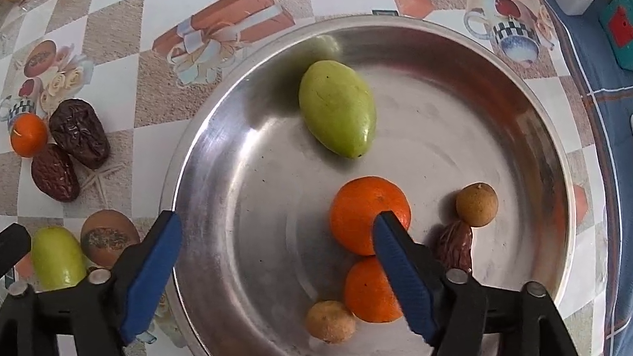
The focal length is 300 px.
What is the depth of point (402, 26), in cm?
15.8
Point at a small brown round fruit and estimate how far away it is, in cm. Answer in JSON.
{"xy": [475, 202], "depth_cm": 13.1}
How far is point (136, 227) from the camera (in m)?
0.17
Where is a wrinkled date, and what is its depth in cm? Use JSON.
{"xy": [454, 245], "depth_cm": 12.7}
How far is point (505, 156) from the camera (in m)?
0.15
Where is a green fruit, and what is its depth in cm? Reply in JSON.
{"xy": [335, 100], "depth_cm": 14.6}
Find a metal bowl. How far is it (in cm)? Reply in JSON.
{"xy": [250, 184], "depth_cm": 17.2}
